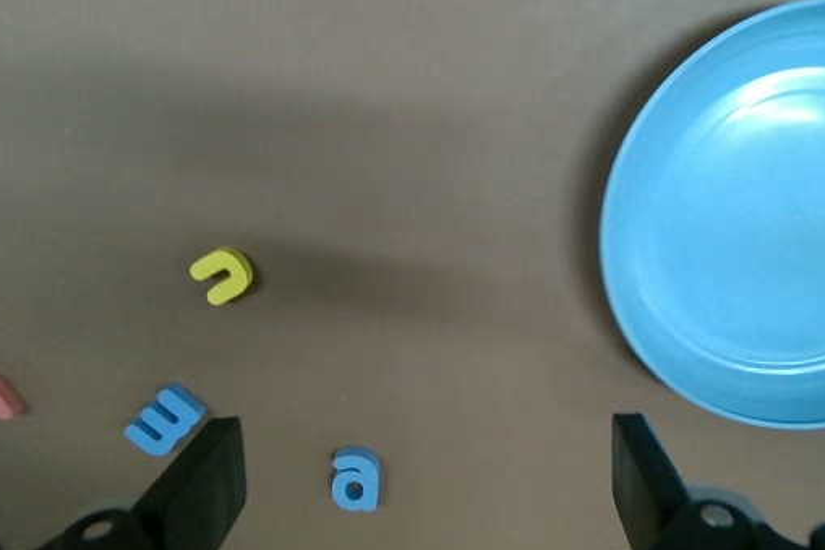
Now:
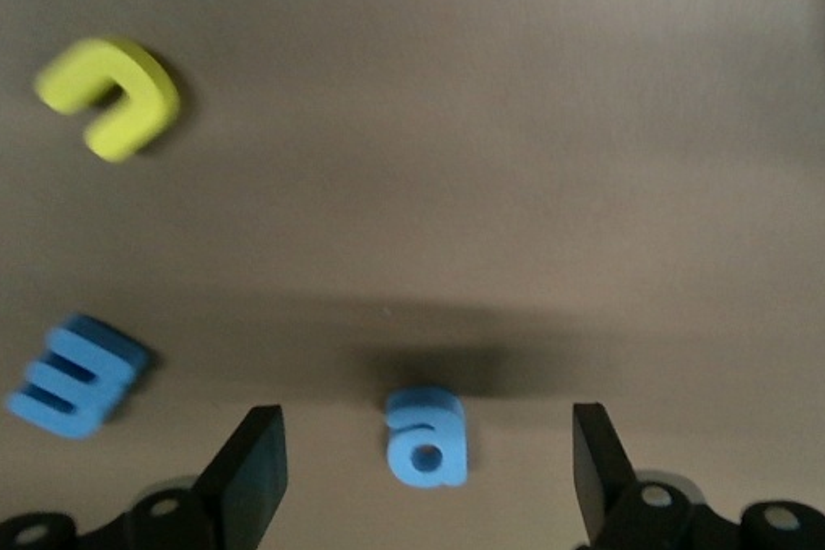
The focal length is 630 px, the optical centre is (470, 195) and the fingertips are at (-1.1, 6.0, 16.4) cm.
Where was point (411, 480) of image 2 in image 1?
[344, 505]
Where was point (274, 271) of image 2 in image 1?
[286, 370]
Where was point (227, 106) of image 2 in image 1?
[277, 284]
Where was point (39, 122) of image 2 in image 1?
[184, 282]
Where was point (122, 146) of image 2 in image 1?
[221, 298]
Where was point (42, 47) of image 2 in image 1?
[194, 248]
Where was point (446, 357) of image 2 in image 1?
[372, 428]
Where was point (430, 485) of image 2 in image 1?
[354, 510]
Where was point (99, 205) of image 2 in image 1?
[202, 325]
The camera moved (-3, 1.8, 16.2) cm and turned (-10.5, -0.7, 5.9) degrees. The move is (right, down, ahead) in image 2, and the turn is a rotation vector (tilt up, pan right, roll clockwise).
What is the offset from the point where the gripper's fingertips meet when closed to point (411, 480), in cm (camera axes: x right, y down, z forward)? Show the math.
In image 1: (344, 505)
Lens distortion: small
Corrected for the turn = (344, 505) rotated by (10.5, 0.7, -5.9) degrees = (385, 382)
Parallax in y = 382 − 480 = -98 px
Pixels from centre = 382 − 195 = 187 px
Depth = (focal length × move down − pixels from centre × move ahead) ÷ parallax = (630 × 1.8 − 187 × 16.2) ÷ (-98) = (1134 − 3029.4) ÷ (-98) = -1895.4 ÷ (-98) = 19.3 cm
Right of the camera = (x − centre x) × depth ÷ focal length = (411 − 470) × 19.3 ÷ 630 = -1.8 cm
Down from the camera = (y − centre y) × depth ÷ focal length = (480 − 195) × 19.3 ÷ 630 = 8.7 cm
Offset = (right, down, depth) − fingertips = (-1.8, 8.7, 19.3) − (-1.1, 6.0, 16.4) = (-0.7, 2.7, 2.9) cm
Would closing now pinch that exact spot? no
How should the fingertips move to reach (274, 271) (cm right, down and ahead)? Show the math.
In image 1: (286, 370)
Lens distortion: small
Corrected for the turn = (286, 370) rotated by (10.5, 0.7, -5.9) degrees = (313, 267)
Parallax in x = 313 − 274 = 39 px
Pixels from centre = 313 − 470 = -157 px
Depth = (focal length × move right − pixels from centre × move ahead) ÷ parallax = (630 × (-3) − (-157) × 16.2) ÷ 39 = (-1890 − (-2543.4)) ÷ 39 = 653.4 ÷ 39 = 16.8 cm
Right of the camera = (x − centre x) × depth ÷ focal length = (274 − 470) × 16.8 ÷ 630 = -5.2 cm
Down from the camera = (y − centre y) × depth ÷ focal length = (271 − 195) × 16.8 ÷ 630 = 2.0 cm
Offset = (right, down, depth) − fingertips = (-5.2, 2.0, 16.8) − (-1.1, 6.0, 16.4) = (-4.1, -4.0, 0.4) cm
Would closing now pinch that exact spot? no
